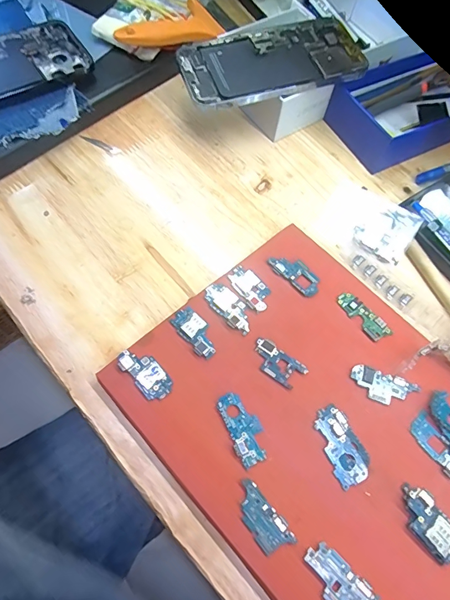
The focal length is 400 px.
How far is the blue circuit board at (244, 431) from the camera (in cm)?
25.6
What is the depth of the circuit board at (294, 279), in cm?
30.8
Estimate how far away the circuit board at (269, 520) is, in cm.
23.5
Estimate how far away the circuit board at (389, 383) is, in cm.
27.4
